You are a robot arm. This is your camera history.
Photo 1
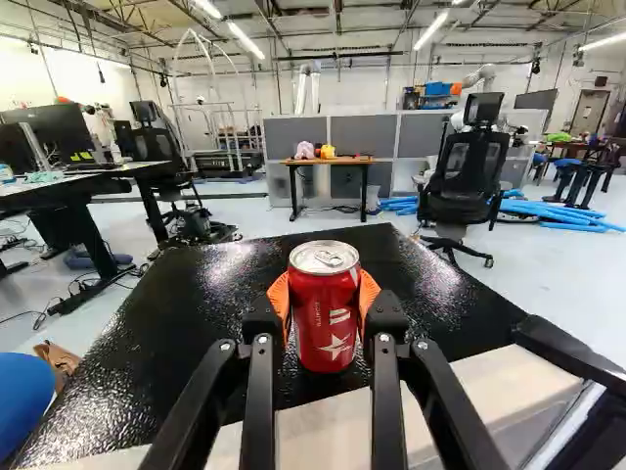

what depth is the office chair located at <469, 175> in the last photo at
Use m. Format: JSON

{"result_m": 1.61}

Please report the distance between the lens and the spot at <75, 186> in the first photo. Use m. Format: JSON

{"result_m": 1.31}

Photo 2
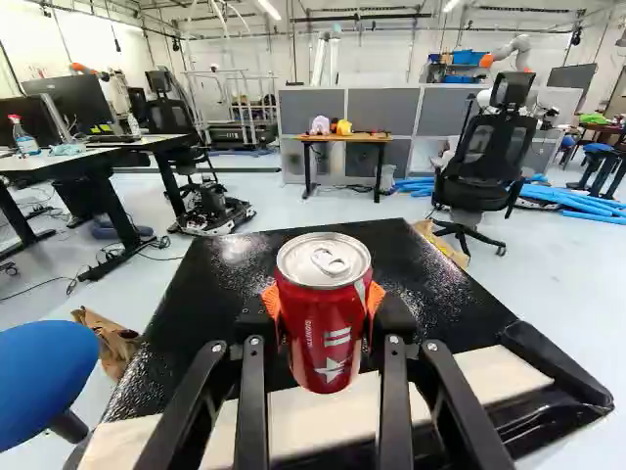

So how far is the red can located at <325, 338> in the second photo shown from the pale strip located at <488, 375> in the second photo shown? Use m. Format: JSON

{"result_m": 0.21}

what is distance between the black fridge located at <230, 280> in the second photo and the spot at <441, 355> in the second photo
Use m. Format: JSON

{"result_m": 0.31}

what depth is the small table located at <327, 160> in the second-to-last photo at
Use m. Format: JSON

{"result_m": 2.50}

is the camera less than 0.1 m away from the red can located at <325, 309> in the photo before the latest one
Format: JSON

{"result": false}

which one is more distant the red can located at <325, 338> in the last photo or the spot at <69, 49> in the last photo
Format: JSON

{"result": "spot at <69, 49> in the last photo"}

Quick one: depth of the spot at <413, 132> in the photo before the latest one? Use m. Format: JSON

{"result_m": 2.89}

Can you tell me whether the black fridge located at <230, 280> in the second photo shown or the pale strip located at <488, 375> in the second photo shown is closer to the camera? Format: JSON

{"result": "pale strip"}

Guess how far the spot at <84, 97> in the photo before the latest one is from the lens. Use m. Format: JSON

{"result_m": 5.77}

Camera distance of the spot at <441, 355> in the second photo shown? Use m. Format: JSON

{"result_m": 0.12}

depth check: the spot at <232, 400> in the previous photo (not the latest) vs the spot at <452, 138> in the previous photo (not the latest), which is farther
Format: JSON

{"result": "spot at <452, 138> in the previous photo (not the latest)"}

